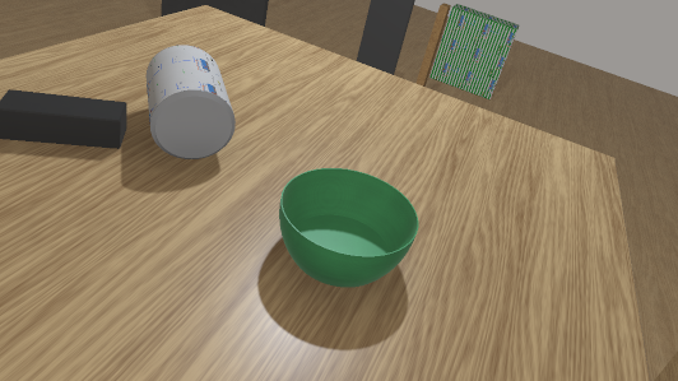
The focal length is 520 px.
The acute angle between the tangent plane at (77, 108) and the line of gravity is 90 degrees.
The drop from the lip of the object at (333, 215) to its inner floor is 4.3 cm.
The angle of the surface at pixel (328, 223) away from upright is 90 degrees.
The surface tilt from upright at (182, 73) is 76 degrees.
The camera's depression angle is 34 degrees.
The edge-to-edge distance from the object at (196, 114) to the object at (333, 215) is 9.8 cm.
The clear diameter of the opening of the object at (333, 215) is 11.1 cm.
